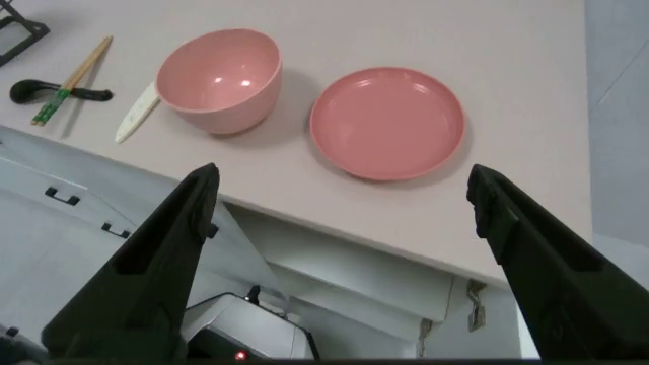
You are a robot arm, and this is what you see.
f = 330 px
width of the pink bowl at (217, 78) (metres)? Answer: roughly 0.145m
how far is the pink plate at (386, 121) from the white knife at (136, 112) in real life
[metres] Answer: It comes to 0.330m.
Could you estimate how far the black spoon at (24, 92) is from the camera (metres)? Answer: I'd estimate 0.484m.
